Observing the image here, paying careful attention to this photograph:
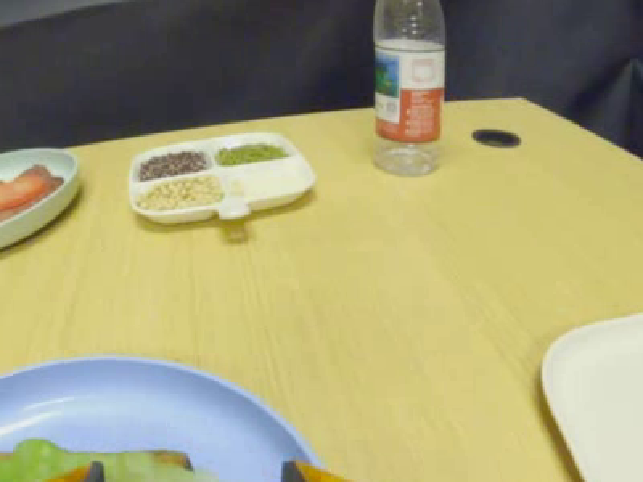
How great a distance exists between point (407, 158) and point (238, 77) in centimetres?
35.5

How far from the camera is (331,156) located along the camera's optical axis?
53.5cm

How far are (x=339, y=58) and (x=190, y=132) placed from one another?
0.918 ft

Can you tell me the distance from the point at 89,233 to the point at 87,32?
0.404m

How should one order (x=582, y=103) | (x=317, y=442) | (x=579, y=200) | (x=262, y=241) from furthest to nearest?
(x=582, y=103) > (x=579, y=200) > (x=262, y=241) > (x=317, y=442)

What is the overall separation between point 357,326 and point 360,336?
0.010 m

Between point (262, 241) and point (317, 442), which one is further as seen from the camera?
point (262, 241)

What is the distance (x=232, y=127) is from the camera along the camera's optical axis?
623 mm

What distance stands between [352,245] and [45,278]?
0.223 meters

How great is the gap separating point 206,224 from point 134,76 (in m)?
0.385

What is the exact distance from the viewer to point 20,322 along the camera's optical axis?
11.11 inches

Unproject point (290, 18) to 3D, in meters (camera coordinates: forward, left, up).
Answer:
(0.680, 0.030, 0.365)

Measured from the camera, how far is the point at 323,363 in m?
0.260

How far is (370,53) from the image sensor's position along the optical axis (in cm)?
74.2

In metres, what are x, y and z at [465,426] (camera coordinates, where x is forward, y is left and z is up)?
(0.218, -0.070, -0.096)

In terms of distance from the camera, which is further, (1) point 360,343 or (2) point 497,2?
(2) point 497,2

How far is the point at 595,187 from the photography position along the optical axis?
46.5 centimetres

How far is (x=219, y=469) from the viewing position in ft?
0.588

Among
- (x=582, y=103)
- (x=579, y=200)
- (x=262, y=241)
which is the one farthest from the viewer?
(x=582, y=103)

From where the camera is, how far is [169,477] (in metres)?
0.158

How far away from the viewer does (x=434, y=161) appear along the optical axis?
48.2 cm

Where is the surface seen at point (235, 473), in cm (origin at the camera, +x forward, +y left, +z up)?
(17.8, 2.9, -10.2)

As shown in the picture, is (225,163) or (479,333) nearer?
(479,333)
